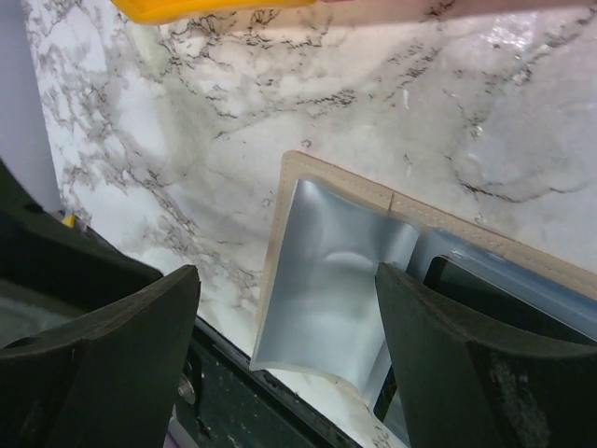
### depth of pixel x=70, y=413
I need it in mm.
67 millimeters

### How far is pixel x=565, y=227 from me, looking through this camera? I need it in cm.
10.5 centimeters

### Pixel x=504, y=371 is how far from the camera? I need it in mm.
56 millimeters

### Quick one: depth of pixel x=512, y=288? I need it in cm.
11.0 centimeters

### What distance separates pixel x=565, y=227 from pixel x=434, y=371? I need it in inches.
2.4 inches

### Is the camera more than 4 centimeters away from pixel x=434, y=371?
yes

